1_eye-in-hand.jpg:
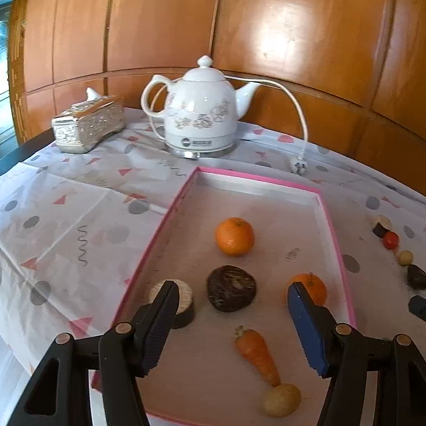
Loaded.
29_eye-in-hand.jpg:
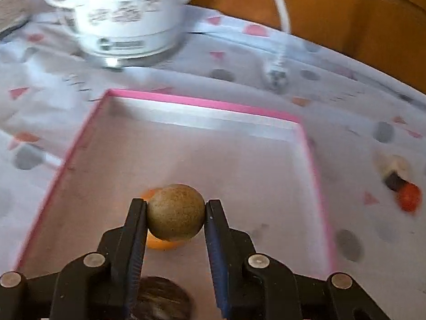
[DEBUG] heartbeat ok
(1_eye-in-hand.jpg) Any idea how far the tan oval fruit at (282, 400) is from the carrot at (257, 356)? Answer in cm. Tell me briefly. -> roughly 4.1 centimetres
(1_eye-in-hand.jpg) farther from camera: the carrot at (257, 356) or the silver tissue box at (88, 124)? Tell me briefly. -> My answer is the silver tissue box.
